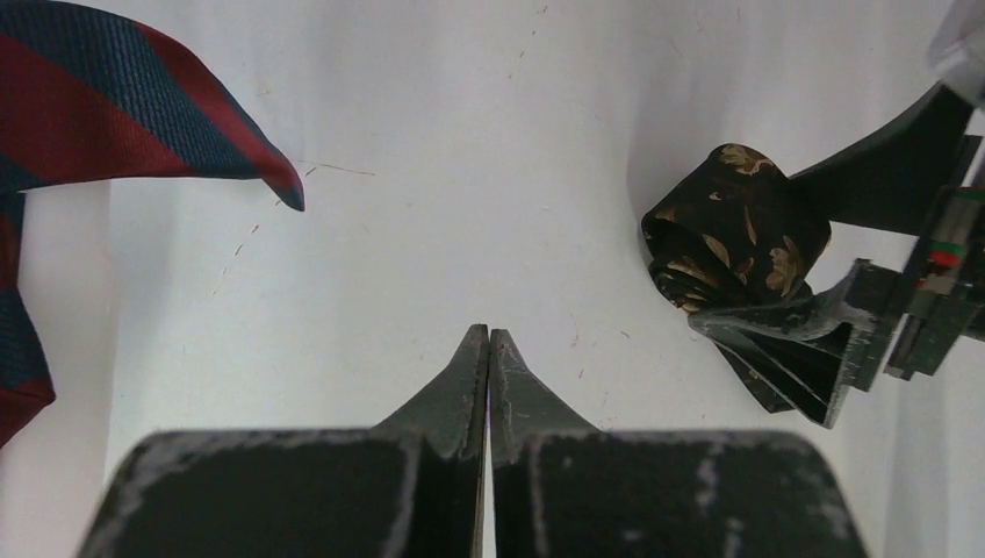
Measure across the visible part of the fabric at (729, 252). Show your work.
Actual size ≈ 8.5 cm
Edge pixels: (675, 304), (794, 192)
Size in pixels = sqrt((794 - 675)^2 + (304 - 192)^2) = 163 px
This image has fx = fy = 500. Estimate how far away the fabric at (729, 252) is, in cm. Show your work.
Depth = focal length * actual size / size in pixels = 500 * 8.5 / 163 = 26.1 cm
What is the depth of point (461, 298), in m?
0.253
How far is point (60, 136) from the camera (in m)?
0.101
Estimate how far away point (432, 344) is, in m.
0.247
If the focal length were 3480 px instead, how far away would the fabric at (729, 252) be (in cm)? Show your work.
Depth = focal length * actual size / size in pixels = 3480 * 8.5 / 163 = 181.5 cm
